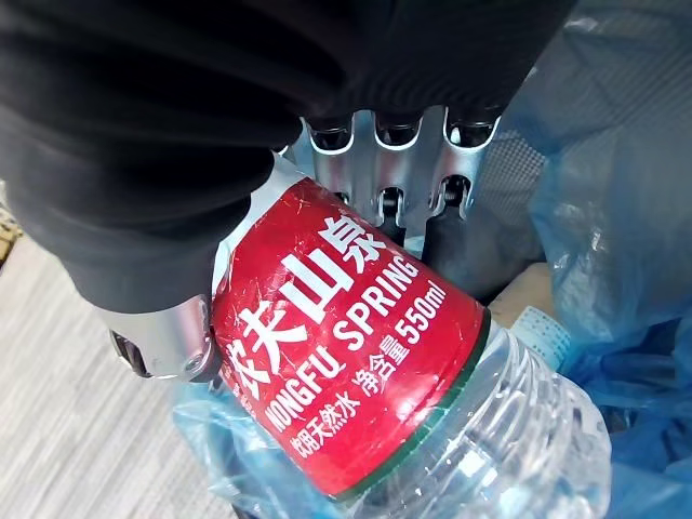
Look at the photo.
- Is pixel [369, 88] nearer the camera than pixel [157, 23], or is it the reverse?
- Pixel [157, 23].
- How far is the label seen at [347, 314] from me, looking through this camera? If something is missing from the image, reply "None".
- 68mm.
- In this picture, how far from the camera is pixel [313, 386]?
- 69mm.
